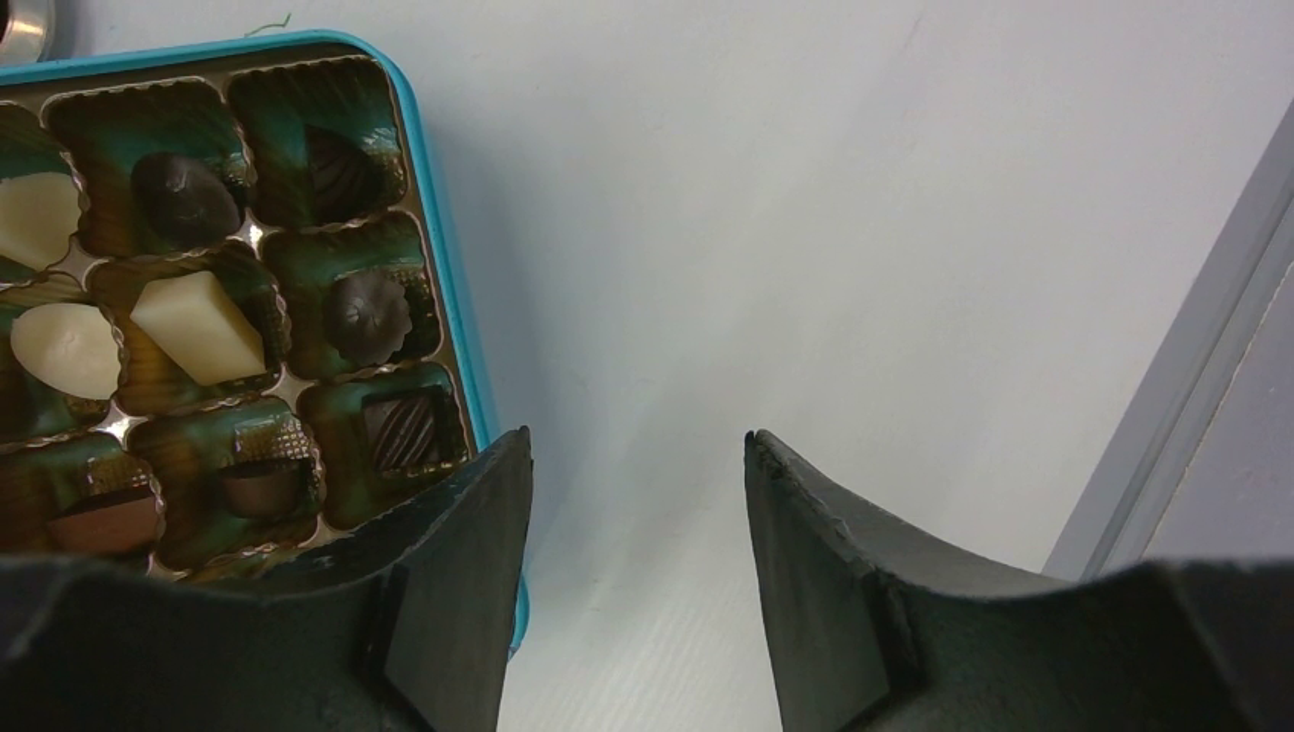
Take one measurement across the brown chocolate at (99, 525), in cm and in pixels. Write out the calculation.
Actual size ~ 2.9 cm
Edges: (53, 535), (158, 514)
Size in the image = sqrt((158 - 53)**2 + (535 - 514)**2) = 107 px
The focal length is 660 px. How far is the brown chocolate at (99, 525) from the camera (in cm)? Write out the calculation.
Distance = focal length * actual size / size in the image = 660 * 2.9 / 107 = 17.9 cm
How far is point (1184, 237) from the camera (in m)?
0.29
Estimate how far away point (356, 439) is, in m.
0.18
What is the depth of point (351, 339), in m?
0.18
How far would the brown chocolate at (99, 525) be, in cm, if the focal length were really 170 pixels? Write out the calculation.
Distance = focal length * actual size / size in the image = 170 * 2.9 / 107 = 4.6 cm
